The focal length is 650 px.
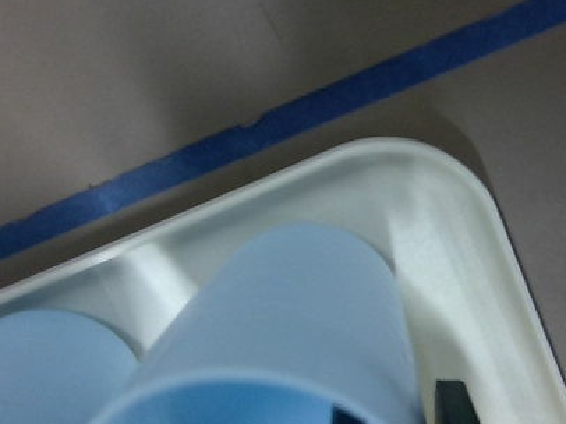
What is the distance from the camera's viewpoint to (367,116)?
184 mm

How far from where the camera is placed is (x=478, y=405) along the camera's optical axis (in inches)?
8.82

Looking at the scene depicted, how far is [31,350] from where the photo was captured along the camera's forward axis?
19.1 centimetres

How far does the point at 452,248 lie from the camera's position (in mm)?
196

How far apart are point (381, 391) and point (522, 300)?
0.276 feet

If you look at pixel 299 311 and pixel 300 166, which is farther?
pixel 300 166

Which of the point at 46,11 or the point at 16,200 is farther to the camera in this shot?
the point at 16,200

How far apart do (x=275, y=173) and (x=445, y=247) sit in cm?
5.7

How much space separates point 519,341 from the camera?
0.688 ft

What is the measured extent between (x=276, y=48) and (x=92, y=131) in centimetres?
5.9

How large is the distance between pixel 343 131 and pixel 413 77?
0.025 metres

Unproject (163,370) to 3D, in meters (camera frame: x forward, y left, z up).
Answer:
(0.132, 0.023, -0.031)

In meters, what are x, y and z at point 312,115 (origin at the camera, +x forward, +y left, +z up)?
(0.185, -0.009, 0.028)

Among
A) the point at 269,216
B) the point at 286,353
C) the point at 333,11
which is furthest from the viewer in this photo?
the point at 269,216

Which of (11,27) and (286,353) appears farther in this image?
(11,27)

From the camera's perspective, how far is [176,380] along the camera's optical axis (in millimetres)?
127

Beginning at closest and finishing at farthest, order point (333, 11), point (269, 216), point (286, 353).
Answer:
point (286, 353) < point (333, 11) < point (269, 216)

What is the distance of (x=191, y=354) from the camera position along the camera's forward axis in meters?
0.132

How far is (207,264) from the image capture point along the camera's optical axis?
0.204 meters

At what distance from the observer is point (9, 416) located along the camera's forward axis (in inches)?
6.56

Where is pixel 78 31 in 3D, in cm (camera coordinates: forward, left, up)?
(18.1, 5.5, 4.9)

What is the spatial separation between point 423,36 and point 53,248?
130mm

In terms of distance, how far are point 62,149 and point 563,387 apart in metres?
0.177
